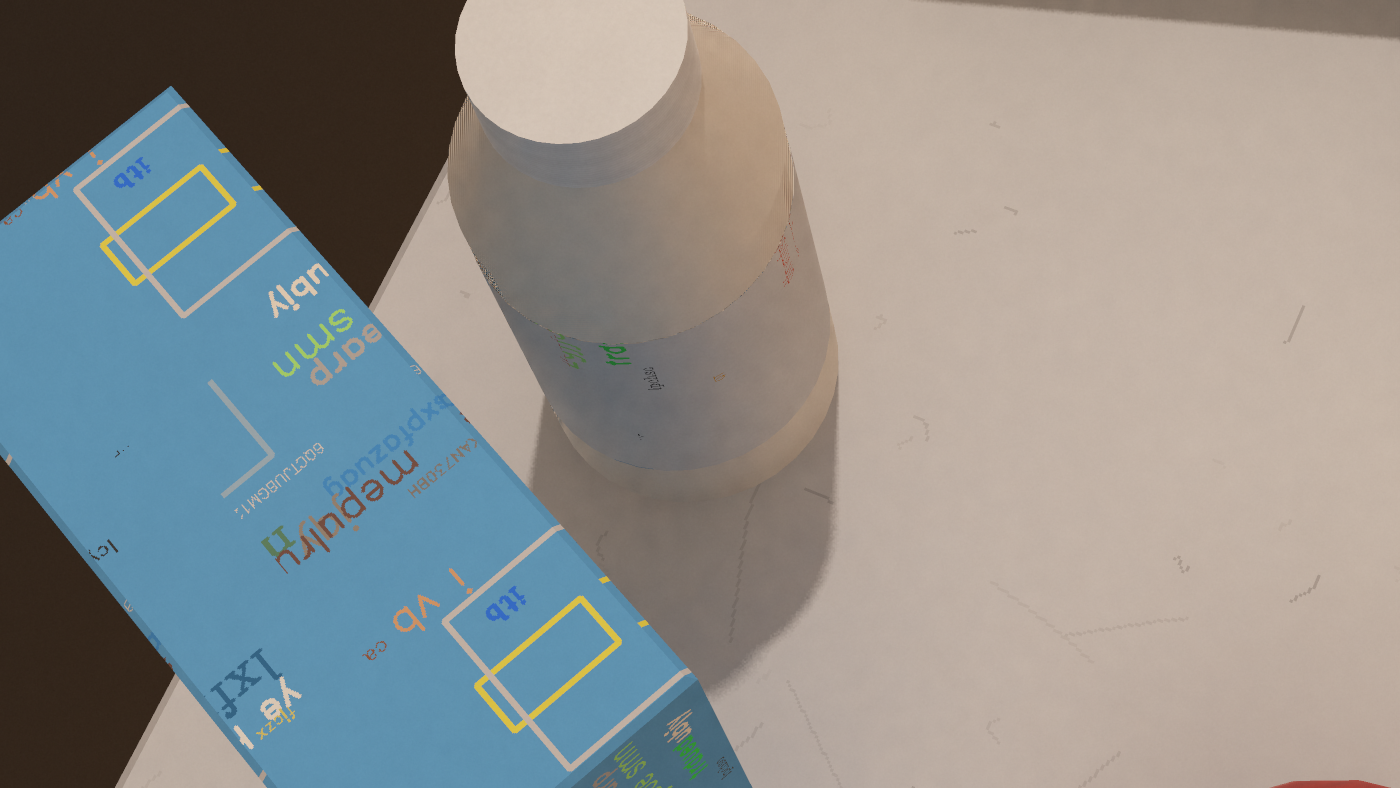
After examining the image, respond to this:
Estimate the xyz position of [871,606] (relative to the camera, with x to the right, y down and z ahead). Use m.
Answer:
(0.027, 0.033, 0.466)

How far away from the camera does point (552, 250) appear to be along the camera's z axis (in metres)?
0.399

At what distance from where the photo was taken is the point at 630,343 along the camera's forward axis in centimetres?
41.4

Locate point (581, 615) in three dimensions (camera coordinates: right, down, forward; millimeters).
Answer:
(-11, 21, 281)

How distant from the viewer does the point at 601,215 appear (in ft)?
1.288

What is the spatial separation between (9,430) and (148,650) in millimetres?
655

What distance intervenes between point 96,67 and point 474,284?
31.3 centimetres

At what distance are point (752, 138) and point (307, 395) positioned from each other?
0.123 m

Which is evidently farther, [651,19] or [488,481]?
[651,19]

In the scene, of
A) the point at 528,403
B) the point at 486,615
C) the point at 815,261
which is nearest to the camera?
the point at 486,615

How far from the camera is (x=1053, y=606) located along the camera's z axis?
0.462 meters

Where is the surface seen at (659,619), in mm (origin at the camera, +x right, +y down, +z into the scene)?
(-6, 35, 470)

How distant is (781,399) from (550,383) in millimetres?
35

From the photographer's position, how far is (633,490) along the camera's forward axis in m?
0.477

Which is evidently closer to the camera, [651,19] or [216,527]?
[216,527]

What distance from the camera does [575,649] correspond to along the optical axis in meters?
0.280

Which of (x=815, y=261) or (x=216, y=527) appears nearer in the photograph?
(x=216, y=527)

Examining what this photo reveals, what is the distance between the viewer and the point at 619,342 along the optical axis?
1.359 ft

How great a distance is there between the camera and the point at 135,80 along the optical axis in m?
0.799

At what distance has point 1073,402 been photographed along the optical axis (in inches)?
18.64

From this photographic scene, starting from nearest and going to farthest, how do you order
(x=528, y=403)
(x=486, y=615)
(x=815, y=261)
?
(x=486, y=615), (x=815, y=261), (x=528, y=403)

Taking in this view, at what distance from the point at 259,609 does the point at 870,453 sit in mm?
202

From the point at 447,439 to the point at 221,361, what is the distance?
25mm
